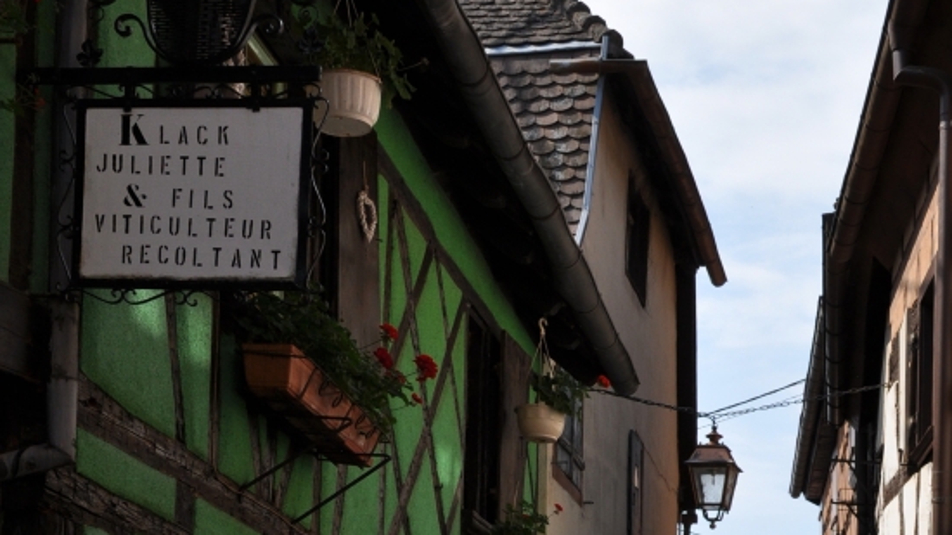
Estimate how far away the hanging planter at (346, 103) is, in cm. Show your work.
Edge pixels: (349, 69), (349, 137)
Actual size ≈ 25.2 cm
Apparent size = 137 - 69 = 68 px
Focal length ≈ 1940 px
Distance = focal length × actual size / apparent size = 1940 × 25.2 / 68 = 718.9 cm
